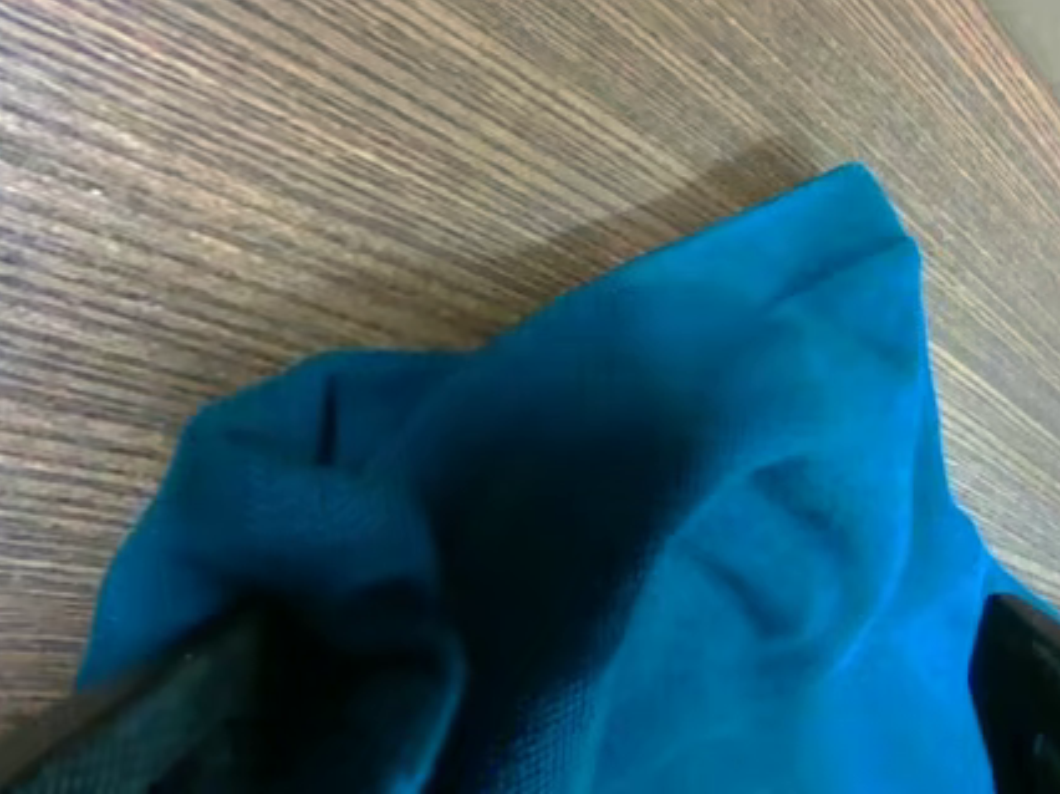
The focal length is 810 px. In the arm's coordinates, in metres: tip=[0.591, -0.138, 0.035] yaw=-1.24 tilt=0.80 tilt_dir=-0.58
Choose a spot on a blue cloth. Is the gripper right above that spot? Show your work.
Blue cloth: pixel (620, 511)
Where the gripper would land: (485, 570)
Gap right in the image: about 0.022 m
Gap up in the image: about 0.007 m
Image right, in the arm's axes = (cos(yaw), sin(yaw)) = (cos(-1.24), sin(-1.24)) = (0.325, -0.946)
Image up, in the arm's axes = (-sin(yaw), cos(yaw)) = (0.946, 0.325)
Move = gap right * image right + gap up * image up = 0.022 * (0.325, -0.946) + 0.007 * (0.946, 0.325) = (0.014, -0.019) m
Target = tip + move = (0.591, -0.138) + (0.014, -0.019) = (0.605, -0.157) m
Distance to move = sqrt(0.014^2 + (-0.019)^2) = 0.024 m
Lined up (within 0.02 m)? 0.024 >= 0.02, so no
